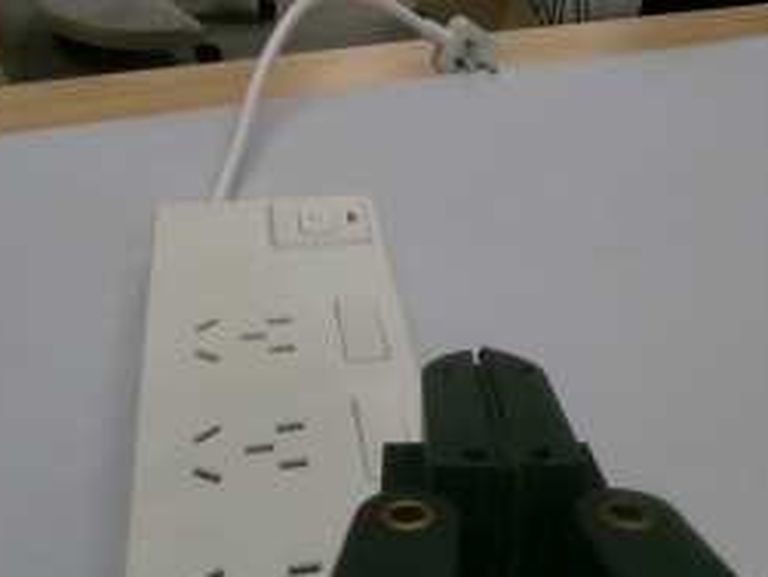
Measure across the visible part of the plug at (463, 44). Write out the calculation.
True size ~ 4.0 cm
Edge pixels: (437, 44), (499, 44)
Size in the image = 499 - 437 = 62 px
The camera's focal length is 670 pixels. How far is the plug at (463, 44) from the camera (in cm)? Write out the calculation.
Depth = focal length * true size / size in the image = 670 * 4.0 / 62 = 43.2 cm
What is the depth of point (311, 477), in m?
0.184
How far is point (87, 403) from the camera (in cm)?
22.4
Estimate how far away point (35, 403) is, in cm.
22.2
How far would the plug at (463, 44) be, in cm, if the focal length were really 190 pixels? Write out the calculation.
Depth = focal length * true size / size in the image = 190 * 4.0 / 62 = 12.3 cm
